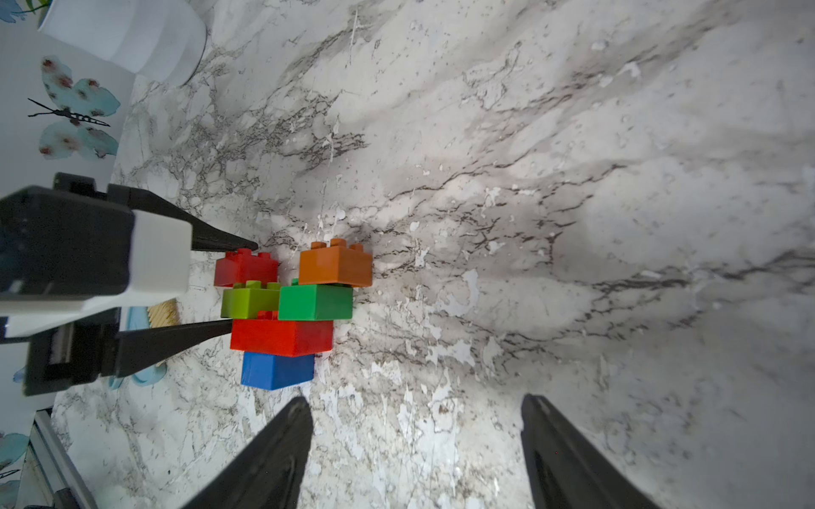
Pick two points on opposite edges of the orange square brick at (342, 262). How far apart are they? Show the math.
Real span ≈ 4.2 cm
Edges: (300, 261), (372, 263)
Span in the image = √((372 − 300)² + (263 − 261)²) = 72 px
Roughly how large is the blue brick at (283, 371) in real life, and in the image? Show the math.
Real span ≈ 4.4 cm
Edges: (242, 370), (313, 373)
Span in the image = √((313 − 242)² + (373 − 370)²) = 71 px
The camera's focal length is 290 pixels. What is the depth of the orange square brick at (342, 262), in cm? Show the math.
Depth = focal length × real span / span in the image = 290 × 4.2 / 72 = 16.9 cm
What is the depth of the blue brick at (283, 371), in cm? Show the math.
Depth = focal length × real span / span in the image = 290 × 4.4 / 71 = 18.0 cm
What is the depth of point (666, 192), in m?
0.118
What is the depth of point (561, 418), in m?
0.084
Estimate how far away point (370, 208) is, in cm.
19.3
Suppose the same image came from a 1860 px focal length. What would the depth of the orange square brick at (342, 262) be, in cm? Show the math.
Depth = focal length × real span / span in the image = 1860 × 4.2 / 72 = 108.5 cm
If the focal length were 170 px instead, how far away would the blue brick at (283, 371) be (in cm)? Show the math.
Depth = focal length × real span / span in the image = 170 × 4.4 / 71 = 10.5 cm
